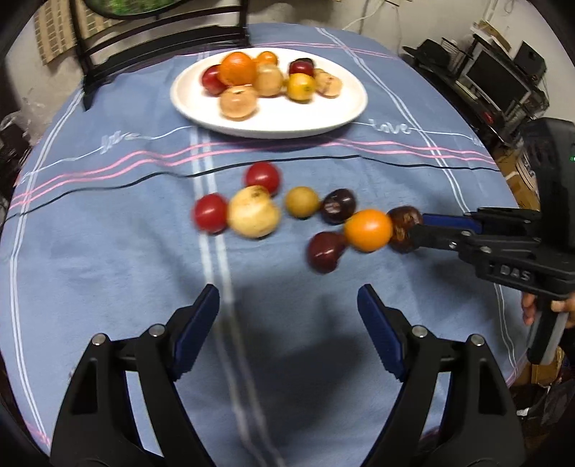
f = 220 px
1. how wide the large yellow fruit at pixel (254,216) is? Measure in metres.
0.036 m
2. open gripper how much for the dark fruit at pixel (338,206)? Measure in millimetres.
33 mm
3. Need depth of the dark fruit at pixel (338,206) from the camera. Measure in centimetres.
17.4 cm
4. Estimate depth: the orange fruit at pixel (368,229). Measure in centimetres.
16.3 cm
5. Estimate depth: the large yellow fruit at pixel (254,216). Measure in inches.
6.0 in
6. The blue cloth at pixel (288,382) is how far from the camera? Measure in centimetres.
12.8 cm
